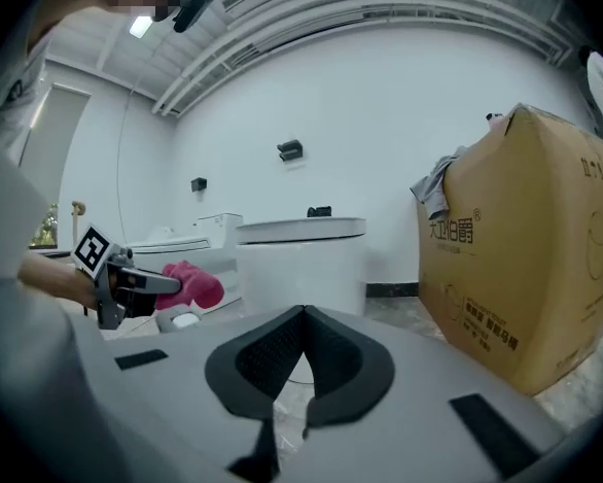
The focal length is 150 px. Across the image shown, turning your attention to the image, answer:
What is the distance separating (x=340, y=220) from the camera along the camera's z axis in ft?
1.038

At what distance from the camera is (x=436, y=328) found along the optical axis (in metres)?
0.481

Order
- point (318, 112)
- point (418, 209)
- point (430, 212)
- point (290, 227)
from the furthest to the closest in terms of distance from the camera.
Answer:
1. point (318, 112)
2. point (418, 209)
3. point (430, 212)
4. point (290, 227)

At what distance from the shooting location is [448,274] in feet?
1.453

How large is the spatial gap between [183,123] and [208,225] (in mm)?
2133

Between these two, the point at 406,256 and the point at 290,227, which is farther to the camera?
the point at 406,256

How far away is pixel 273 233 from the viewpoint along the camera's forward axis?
288mm

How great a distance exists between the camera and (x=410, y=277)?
84.4 cm

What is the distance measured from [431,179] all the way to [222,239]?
1.125m

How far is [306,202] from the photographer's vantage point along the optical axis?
1063mm

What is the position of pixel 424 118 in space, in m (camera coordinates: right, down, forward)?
(0.818, -0.814, 0.690)

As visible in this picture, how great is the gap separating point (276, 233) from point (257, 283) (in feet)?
0.391

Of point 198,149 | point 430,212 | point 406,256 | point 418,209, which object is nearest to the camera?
point 430,212

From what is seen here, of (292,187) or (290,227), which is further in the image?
(292,187)

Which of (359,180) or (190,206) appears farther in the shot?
(190,206)

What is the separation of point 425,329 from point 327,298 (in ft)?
1.842

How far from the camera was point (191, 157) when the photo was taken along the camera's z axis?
1.565 metres

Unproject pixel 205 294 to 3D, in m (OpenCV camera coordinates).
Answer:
(-0.174, 0.096, 0.251)

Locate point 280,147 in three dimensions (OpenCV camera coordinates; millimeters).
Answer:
(-159, -682, 1023)

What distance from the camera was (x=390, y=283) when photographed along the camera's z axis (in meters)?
0.883

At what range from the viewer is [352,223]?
35.9 centimetres

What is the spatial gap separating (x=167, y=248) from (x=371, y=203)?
114.9cm

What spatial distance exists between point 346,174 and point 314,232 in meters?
0.818
